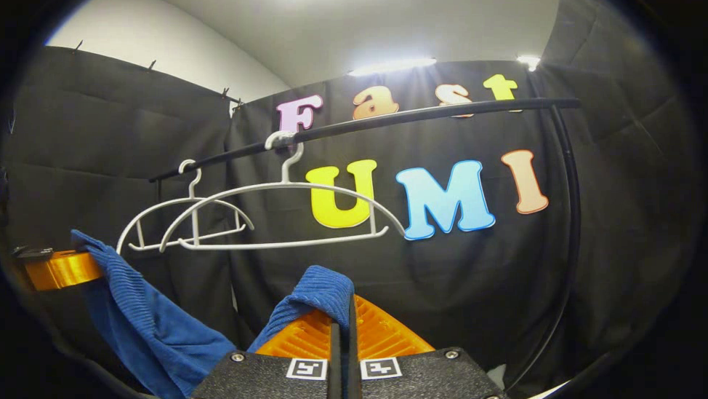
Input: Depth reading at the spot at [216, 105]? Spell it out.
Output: One hundred nineteen centimetres
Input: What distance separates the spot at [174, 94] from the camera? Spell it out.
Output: Ninety centimetres
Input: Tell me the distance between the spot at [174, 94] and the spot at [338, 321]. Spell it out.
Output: One hundred forty-nine centimetres
